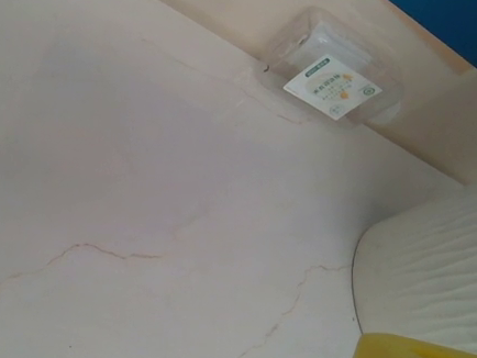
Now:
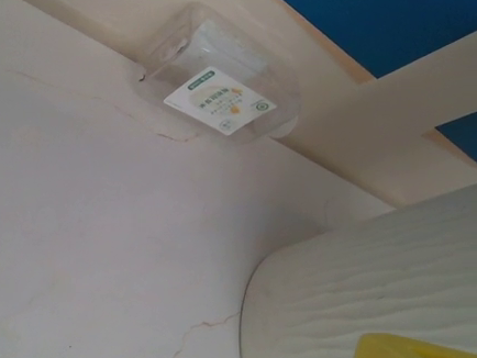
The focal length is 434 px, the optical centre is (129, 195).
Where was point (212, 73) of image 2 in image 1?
[327, 60]
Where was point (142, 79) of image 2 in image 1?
[266, 70]
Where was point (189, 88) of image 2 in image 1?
[306, 75]
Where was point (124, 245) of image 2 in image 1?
[256, 194]
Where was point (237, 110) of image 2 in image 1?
[346, 95]
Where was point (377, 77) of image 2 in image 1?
[476, 67]
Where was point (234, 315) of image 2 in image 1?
[346, 267]
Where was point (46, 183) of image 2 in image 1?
[198, 140]
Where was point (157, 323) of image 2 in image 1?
[283, 257]
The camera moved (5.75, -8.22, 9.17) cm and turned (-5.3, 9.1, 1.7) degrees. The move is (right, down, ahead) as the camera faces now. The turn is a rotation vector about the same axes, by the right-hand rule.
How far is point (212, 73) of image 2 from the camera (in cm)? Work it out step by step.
Same point in image 1: (327, 60)
Lens distortion: small
With the camera's turn undone = (327, 60) rotated by (5.3, -9.1, -1.7) degrees = (249, 19)
Parallax in y = 19 - 73 = -54 px
Pixels from centre = 19 - 195 = -176 px
Depth = (focal length * move down - pixels from centre * move ahead) / parallax = (434 * (-8.22) - (-176) * 9.17) / (-54) = (-3567.48 - (-1613.92)) / (-54) = -1953.56 / (-54) = 36.2 cm
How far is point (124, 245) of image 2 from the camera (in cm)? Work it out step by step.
Same point in image 1: (256, 194)
Lens distortion: small
With the camera's turn undone = (256, 194) rotated by (5.3, -9.1, -1.7) degrees = (184, 152)
Parallax in y = 152 - 245 = -93 px
Pixels from centre = 152 - 195 = -43 px
Depth = (focal length * move down - pixels from centre * move ahead) / parallax = (434 * (-8.22) - (-43) * 9.17) / (-93) = (-3567.48 - (-394.31)) / (-93) = -3173.17 / (-93) = 34.1 cm
